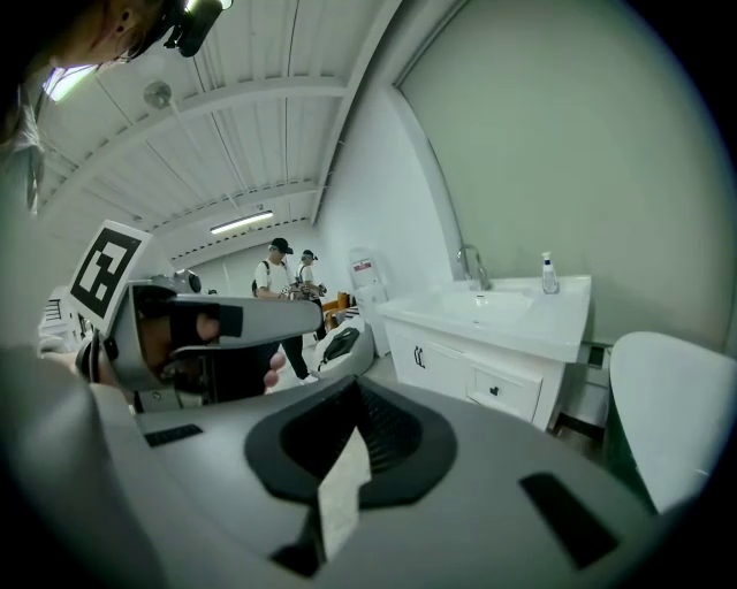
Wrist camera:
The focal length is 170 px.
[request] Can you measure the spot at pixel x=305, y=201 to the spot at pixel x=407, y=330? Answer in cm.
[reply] Roughly 386.7 cm in a straight line.
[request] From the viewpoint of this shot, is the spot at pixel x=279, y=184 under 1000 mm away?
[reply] No.
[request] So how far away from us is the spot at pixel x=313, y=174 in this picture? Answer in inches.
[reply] 104.8 in or so.
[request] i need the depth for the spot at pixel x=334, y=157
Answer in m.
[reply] The camera is 2.248 m from the spot at pixel x=334, y=157.
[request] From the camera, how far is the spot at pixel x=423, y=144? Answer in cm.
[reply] Somewhere near 102.3 cm.
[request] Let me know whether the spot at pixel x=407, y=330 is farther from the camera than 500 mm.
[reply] Yes.
